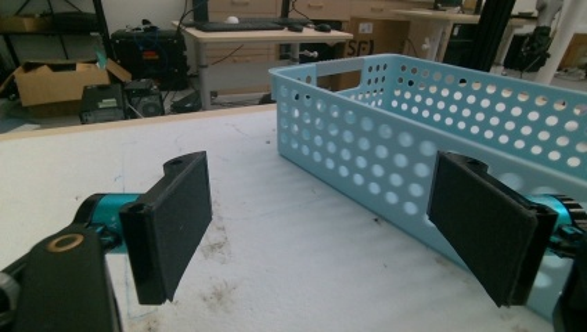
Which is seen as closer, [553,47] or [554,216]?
[554,216]

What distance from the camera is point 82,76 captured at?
6.324 feet

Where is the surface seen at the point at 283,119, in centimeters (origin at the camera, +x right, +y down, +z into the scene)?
(-1.0, -4.4, 28.4)

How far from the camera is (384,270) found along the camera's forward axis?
186 mm

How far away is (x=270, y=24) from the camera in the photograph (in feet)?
5.279

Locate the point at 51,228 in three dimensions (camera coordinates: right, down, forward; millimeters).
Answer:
(-164, 43, 202)

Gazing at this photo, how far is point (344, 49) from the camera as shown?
249.3cm

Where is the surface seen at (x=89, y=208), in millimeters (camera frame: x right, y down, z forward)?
(-53, 11, 78)

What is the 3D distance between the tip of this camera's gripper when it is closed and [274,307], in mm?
85

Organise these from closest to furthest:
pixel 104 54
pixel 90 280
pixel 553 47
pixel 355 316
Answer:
pixel 90 280, pixel 355 316, pixel 553 47, pixel 104 54

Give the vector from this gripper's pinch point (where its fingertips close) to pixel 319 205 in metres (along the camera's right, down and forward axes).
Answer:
(0.011, 0.024, 0.126)

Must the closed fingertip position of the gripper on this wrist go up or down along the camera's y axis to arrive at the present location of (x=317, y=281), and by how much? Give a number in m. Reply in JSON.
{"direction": "down", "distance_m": 0.061}

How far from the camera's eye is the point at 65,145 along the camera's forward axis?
30.2cm

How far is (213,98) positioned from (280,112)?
7.398 feet

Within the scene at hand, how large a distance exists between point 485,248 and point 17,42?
10.341 feet

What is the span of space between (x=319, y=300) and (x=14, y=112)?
2.670 m

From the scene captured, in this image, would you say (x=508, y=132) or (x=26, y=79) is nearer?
(x=508, y=132)

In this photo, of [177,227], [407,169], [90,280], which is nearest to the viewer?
[90,280]

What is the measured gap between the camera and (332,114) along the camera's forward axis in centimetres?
23.2

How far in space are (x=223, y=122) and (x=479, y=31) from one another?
4.622ft

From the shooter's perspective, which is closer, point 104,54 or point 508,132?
point 508,132

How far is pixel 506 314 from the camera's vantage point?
164mm

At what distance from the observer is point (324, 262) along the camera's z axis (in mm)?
190

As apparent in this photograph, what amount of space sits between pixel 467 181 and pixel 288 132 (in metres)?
0.207

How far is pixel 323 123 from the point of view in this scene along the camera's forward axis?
0.244 m

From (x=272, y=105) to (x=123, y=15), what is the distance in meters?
2.716

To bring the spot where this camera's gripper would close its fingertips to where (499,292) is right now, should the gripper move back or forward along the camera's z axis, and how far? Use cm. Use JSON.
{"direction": "back", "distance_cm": 4.1}
